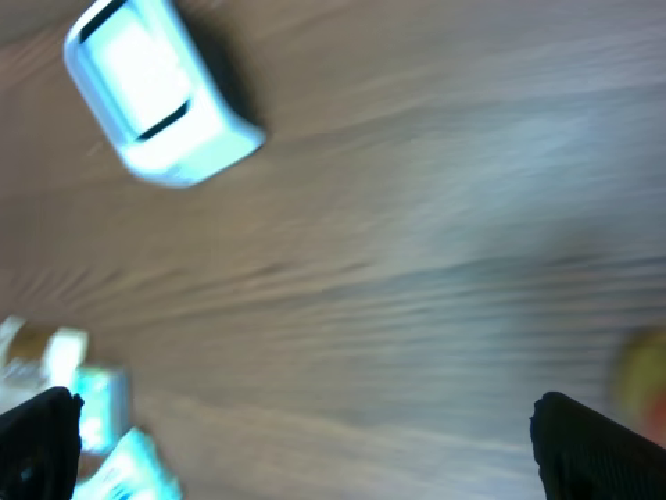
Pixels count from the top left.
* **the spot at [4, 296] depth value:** 520 millimeters
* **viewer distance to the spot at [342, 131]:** 320 millimeters
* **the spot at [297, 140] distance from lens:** 336 millimeters
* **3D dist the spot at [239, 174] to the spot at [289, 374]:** 164 millimeters
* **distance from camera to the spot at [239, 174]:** 361 millimeters
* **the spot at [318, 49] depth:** 323 millimeters
